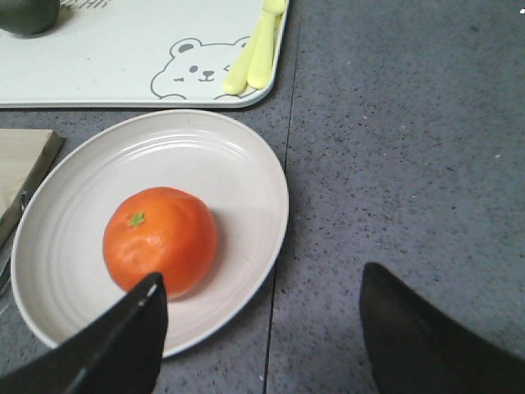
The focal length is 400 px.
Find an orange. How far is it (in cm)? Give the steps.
Location: (161, 231)
Edge pixels: (104, 231), (215, 250)
Span in the image = √((215 − 104)² + (250 − 231)²) = 113 px
True span ≈ 7.1 cm
Distance = focal length × true span ÷ span in the image = 400 × 7.1 ÷ 113 = 25.1 cm
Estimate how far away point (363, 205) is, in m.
0.293
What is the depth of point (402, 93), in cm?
35.3
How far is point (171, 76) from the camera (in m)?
0.410
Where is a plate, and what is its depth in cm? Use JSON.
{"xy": [203, 153], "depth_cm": 34.0}
